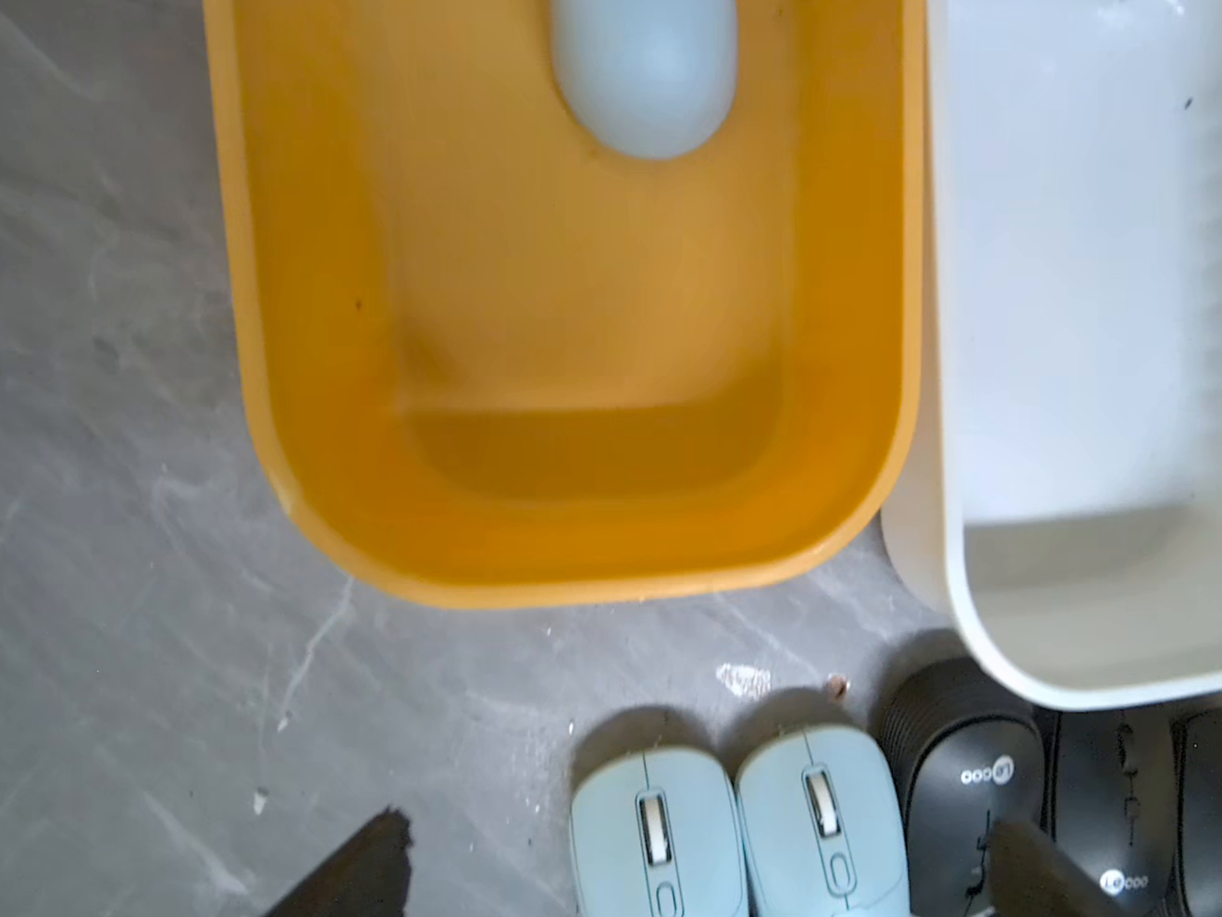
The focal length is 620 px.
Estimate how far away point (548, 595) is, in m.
0.153
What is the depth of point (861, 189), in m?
0.181
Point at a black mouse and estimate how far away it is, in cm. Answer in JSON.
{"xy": [957, 738], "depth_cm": 21.9}
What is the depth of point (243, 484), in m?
0.198
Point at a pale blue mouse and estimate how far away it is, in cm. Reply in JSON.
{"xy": [643, 18], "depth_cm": 17.7}
